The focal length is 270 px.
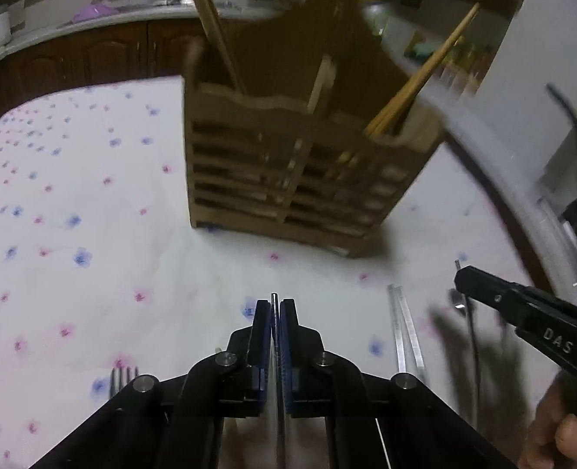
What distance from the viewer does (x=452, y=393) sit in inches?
6.61

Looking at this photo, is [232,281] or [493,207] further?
[493,207]

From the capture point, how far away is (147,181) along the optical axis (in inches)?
8.52

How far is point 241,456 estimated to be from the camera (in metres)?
0.116

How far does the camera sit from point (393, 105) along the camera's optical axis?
16.1cm

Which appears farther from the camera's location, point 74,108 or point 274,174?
point 74,108

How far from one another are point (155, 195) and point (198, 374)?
0.614ft

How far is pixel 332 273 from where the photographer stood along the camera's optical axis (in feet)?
0.691

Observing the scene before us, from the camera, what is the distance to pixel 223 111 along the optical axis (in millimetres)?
127

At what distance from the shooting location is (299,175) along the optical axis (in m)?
0.162

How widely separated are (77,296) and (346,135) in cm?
20.2

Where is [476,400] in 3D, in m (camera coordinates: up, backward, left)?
(-0.151, -0.166, -0.178)

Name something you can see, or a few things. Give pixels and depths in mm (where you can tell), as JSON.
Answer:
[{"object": "spoon", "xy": [459, 299]}, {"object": "wooden slatted utensil holder", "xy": [297, 162], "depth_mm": 153}, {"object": "fork", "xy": [123, 377], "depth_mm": 123}, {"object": "thin metal utensil handle", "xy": [274, 303]}]

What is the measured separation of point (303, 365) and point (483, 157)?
1.726 ft

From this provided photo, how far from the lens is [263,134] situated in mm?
139

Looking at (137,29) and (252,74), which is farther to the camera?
(137,29)

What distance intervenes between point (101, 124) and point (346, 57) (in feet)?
0.939

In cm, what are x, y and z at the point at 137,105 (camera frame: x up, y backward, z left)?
(17.2, -28.4, 19.6)
